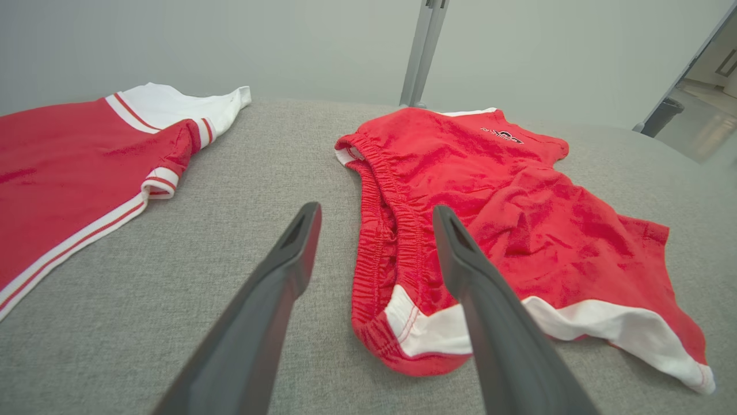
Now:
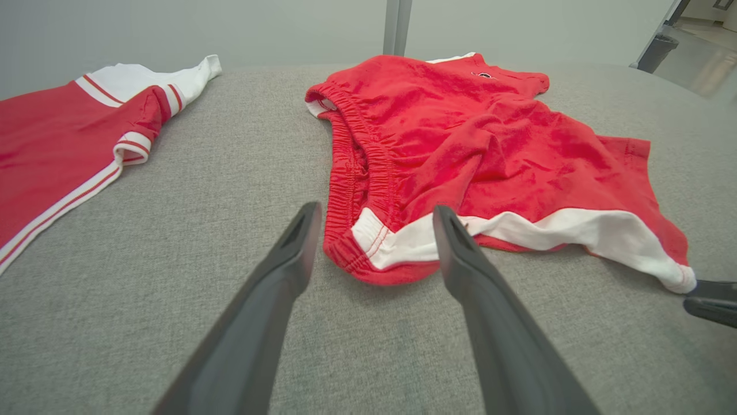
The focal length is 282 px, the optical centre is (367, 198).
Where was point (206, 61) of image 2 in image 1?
[238, 92]
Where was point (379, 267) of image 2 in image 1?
[409, 354]
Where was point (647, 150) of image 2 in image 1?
[665, 236]
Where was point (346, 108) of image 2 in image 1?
[377, 164]
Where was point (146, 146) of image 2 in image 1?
[174, 183]
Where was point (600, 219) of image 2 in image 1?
[625, 316]
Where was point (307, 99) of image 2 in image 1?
[337, 147]
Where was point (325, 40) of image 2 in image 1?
[348, 73]
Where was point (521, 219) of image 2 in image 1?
[547, 306]
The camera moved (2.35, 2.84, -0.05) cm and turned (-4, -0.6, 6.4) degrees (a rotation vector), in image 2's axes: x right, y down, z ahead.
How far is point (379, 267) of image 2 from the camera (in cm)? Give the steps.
In image 1: (409, 354)
Lens distortion: small
Corrected for the turn = (409, 354) rotated by (4, 0.6, -6.4) degrees = (426, 324)
Disparity in y = 324 − 267 = 57 px
Pixels from centre = 324 − 198 = 126 px
Depth = (focal length × move down − pixels from centre × move ahead) / disparity = (282 × 2.84 − 126 × (-0.05)) / 57 = (800.88 − (-6.3)) / 57 = 807.18 / 57 = 14.2 cm
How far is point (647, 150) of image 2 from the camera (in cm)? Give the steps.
In image 1: (665, 236)
Lens distortion: too large to triangulate
Depth ≈ 23.2 cm
